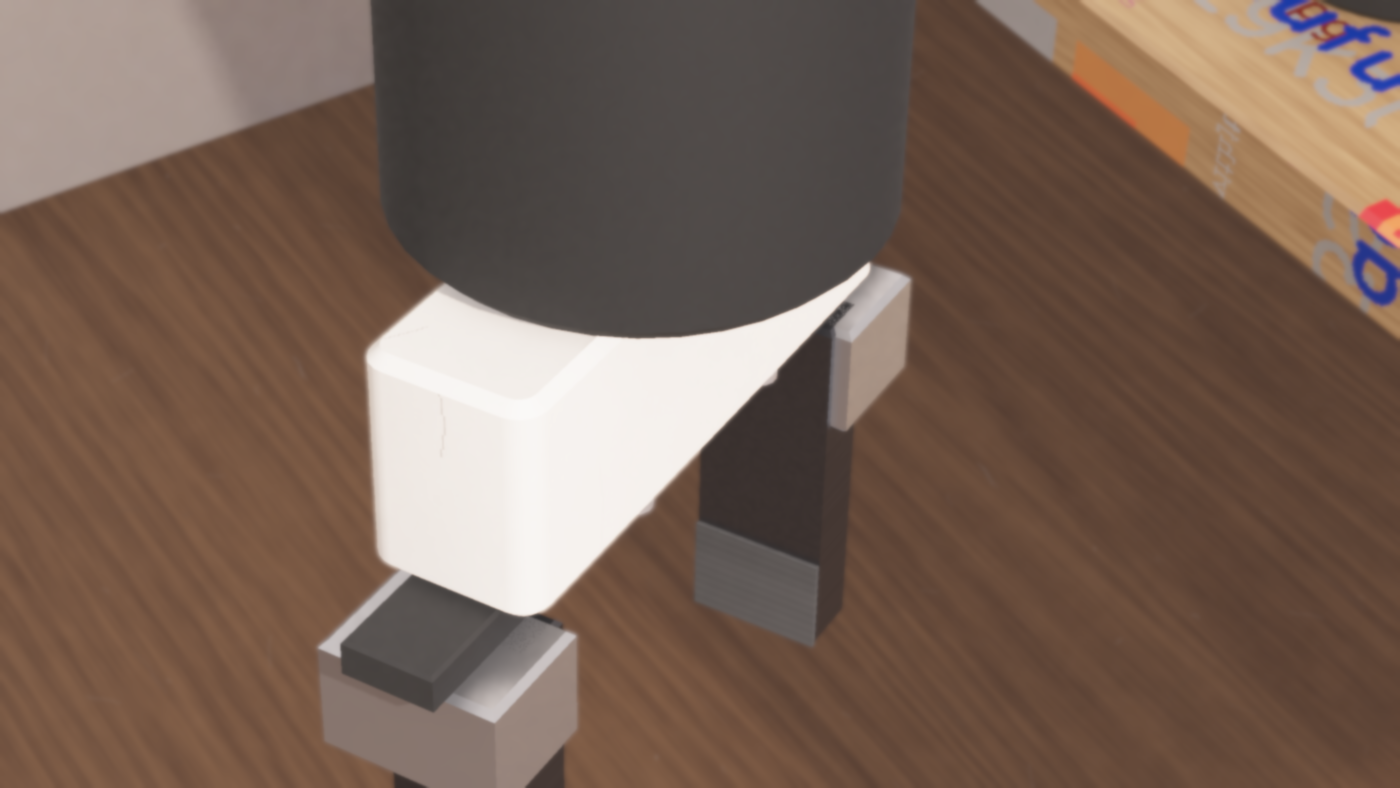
<question>Is the point at [984, 310] more in the foreground than the point at [553, 779]?
A: No B: Yes</question>
<answer>A</answer>
<question>camera distance: the point at [26, 297] less than the point at [594, 182]?
A: Yes B: No</question>
<answer>B</answer>
<question>How far is the point at [714, 657] from the point at [752, 498]?
A: 553 millimetres B: 862 millimetres C: 1342 millimetres</question>
<answer>C</answer>
<question>is the point at [752, 498] nearer to camera compared to the point at [714, 657]
A: No B: Yes</question>
<answer>B</answer>
<question>Let me know the depth of the point at [615, 343].
A: 374 millimetres B: 585 millimetres</question>
<answer>A</answer>
